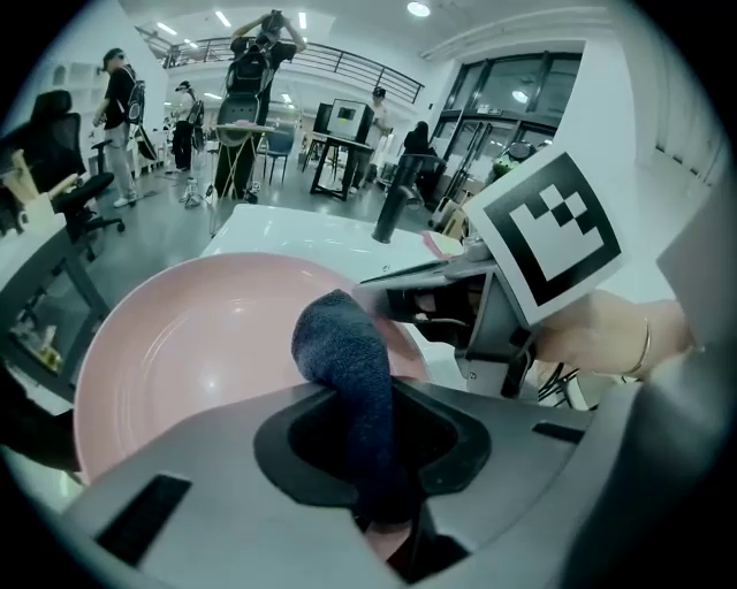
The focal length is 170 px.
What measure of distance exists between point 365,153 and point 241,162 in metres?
1.52

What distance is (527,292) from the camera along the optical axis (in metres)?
0.06

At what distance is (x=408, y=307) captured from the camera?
0.12 m

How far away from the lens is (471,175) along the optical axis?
3040mm

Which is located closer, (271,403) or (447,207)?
(271,403)

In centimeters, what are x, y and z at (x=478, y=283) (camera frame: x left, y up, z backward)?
(-6.6, 0.5, -9.3)

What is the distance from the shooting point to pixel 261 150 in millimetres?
1687

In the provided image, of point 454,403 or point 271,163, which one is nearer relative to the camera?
point 454,403

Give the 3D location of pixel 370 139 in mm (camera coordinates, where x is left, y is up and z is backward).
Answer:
(-53, 1963, -1840)

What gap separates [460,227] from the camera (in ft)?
7.38

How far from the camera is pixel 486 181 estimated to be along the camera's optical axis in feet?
9.05

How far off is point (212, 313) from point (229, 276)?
4.4cm

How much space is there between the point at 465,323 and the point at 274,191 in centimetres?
240.3

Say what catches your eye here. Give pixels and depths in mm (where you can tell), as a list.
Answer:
- round pink plate [184, 358]
- dark blue terry cloth [344, 346]: 96 mm

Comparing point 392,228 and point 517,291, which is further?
point 392,228

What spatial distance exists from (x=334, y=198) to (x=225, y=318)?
96.53 inches

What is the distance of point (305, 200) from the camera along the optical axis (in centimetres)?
185.8

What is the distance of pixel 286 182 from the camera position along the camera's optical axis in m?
2.13
